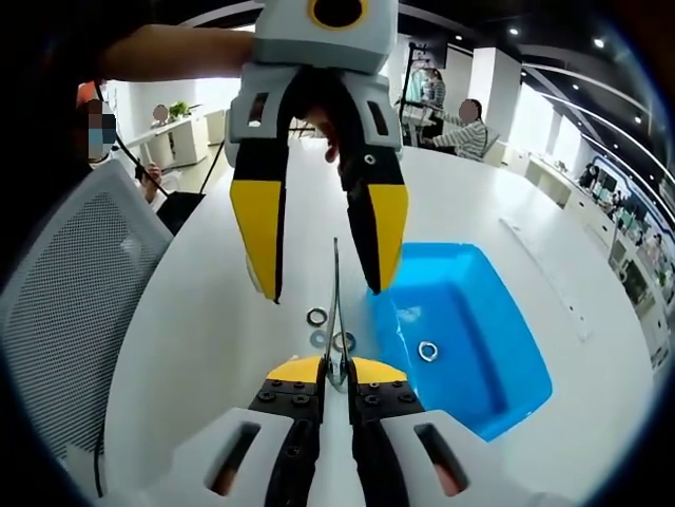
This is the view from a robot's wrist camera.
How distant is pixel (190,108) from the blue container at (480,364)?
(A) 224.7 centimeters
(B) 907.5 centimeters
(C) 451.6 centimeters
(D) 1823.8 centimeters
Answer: C
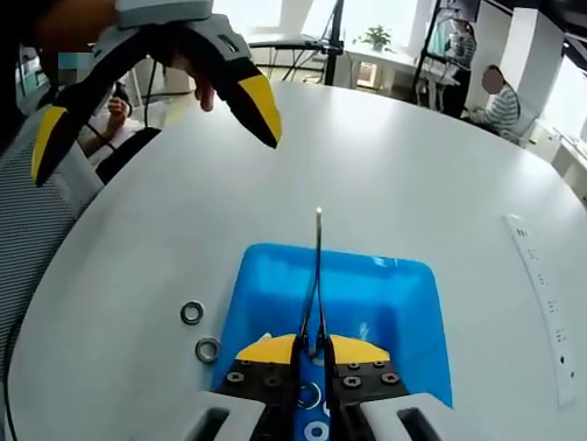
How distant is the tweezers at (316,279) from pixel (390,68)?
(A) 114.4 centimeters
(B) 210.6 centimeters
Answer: B
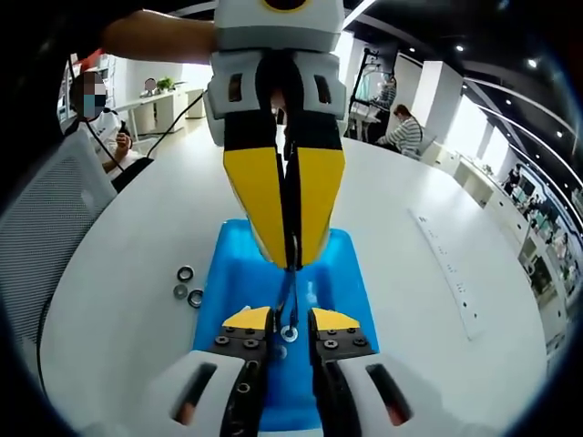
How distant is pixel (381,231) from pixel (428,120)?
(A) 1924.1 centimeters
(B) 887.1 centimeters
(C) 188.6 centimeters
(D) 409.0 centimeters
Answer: D
